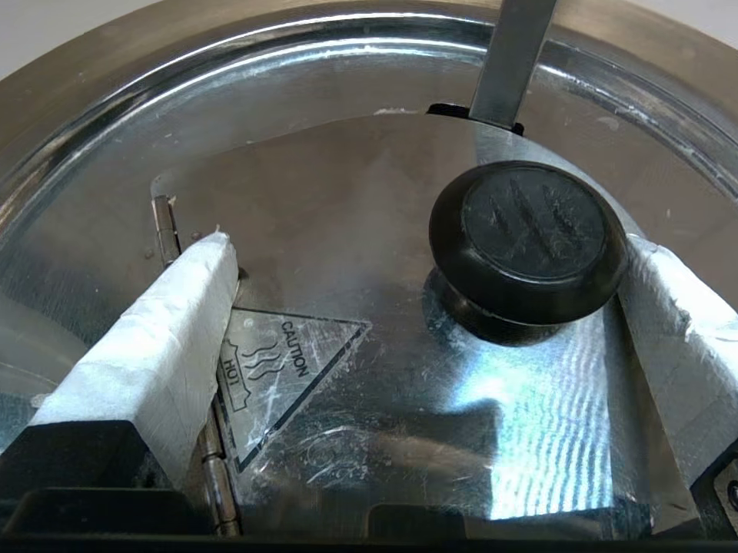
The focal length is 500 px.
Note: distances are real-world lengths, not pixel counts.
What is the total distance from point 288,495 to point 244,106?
11.9cm

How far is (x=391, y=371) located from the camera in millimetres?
114

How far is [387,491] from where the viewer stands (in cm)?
10.2

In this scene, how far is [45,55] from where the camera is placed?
0.168 m

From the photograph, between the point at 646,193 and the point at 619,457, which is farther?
the point at 646,193

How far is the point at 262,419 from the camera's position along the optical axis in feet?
0.358

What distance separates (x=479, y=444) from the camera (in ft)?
0.347

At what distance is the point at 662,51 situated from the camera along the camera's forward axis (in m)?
0.164

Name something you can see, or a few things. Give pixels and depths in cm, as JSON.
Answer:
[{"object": "lid", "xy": [364, 200], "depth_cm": 13.6}, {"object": "straight utensil handle", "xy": [512, 61], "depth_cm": 13.8}, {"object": "black knob", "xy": [529, 238], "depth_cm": 10.5}]

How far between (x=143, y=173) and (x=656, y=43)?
172mm

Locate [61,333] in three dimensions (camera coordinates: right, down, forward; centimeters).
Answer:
(-7.5, 1.4, 12.2)

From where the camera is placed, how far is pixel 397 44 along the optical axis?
17.6 centimetres

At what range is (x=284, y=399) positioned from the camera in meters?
0.111

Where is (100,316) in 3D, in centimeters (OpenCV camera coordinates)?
(-6.7, 1.0, 12.5)

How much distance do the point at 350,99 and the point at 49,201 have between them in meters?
0.094

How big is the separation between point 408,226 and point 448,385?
0.044 meters
